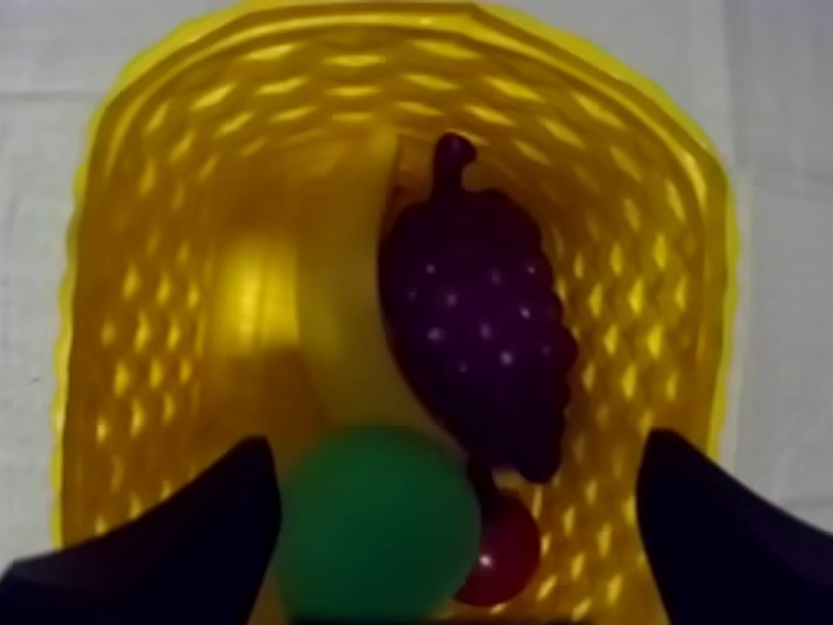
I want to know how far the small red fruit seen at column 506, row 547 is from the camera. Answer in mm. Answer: Somewhere near 226 mm.
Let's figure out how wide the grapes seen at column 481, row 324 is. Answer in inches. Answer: Around 2.4 in, I'd say.
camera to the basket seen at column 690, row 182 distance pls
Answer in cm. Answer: 19.1 cm or so.
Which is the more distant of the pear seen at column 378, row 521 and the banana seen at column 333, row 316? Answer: My answer is the banana.
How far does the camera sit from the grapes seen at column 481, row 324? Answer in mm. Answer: It's 220 mm away.
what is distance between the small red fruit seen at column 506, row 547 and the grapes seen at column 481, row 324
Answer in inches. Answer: Just about 3.2 in.
